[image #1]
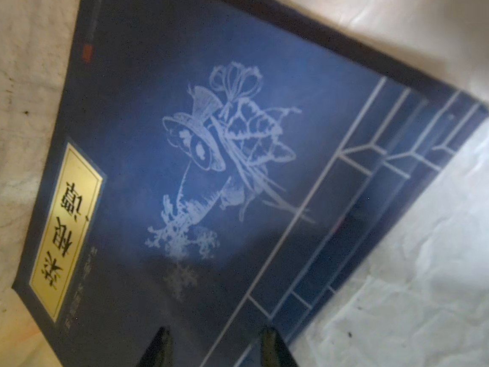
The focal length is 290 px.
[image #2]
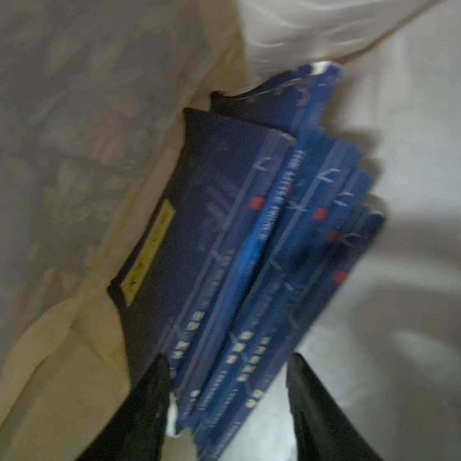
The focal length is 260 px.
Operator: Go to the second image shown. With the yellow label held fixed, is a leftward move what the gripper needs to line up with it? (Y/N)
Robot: Y
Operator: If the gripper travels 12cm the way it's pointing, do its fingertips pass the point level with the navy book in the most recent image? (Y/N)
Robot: Y
